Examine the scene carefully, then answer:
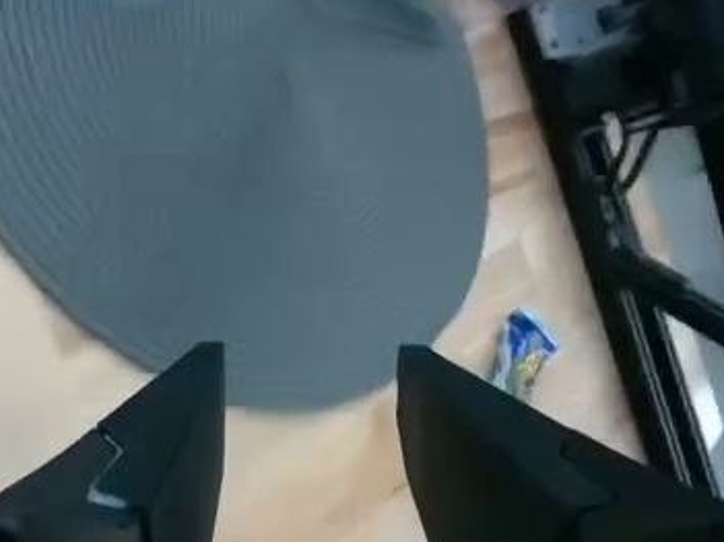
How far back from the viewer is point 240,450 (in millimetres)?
290

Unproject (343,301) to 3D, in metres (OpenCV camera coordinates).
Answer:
(-0.011, 0.016, 0.354)

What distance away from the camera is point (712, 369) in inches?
29.14

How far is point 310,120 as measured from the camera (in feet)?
1.173

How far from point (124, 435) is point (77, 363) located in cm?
19.0

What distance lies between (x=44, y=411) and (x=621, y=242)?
46.7 cm

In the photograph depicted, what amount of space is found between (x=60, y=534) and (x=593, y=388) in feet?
1.803

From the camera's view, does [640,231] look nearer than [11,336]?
No

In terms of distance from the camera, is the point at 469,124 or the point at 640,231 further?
the point at 640,231

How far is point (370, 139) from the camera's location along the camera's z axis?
15.45 inches

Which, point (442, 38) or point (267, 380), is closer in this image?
point (267, 380)

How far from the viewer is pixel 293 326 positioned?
12.78 inches

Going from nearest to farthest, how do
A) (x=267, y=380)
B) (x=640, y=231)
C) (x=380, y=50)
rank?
(x=267, y=380), (x=380, y=50), (x=640, y=231)

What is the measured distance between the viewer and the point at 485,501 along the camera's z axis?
0.257 ft

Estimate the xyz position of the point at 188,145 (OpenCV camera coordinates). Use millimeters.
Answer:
(-79, -57, 294)

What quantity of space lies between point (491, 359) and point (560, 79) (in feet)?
0.789

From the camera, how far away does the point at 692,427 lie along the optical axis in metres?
0.613

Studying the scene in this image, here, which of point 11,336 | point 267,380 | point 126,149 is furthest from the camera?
point 267,380

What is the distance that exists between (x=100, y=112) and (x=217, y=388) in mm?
212

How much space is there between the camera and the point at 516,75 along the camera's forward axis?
0.546 m

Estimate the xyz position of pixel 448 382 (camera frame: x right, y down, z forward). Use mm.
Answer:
(11, 15, 93)

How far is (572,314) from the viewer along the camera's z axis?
1.783 ft

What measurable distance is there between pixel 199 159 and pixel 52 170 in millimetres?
72
